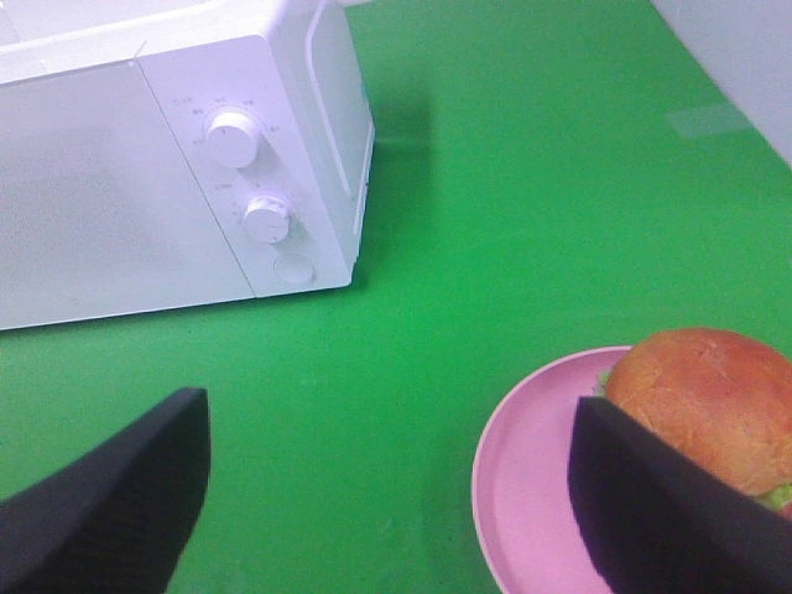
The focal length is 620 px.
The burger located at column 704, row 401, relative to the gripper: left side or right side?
right
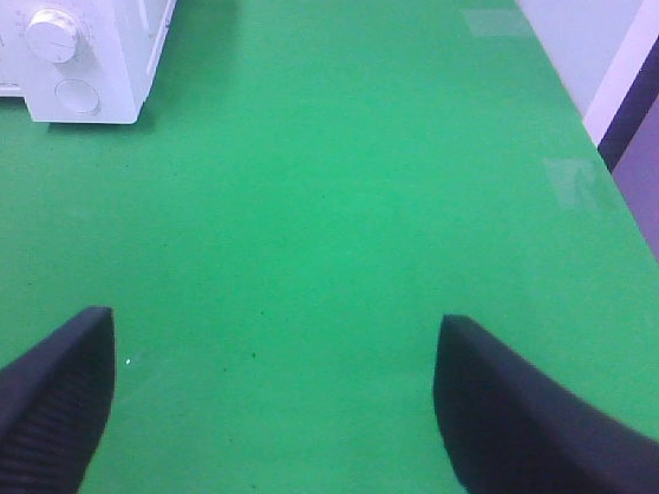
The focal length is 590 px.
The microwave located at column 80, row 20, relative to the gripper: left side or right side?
left
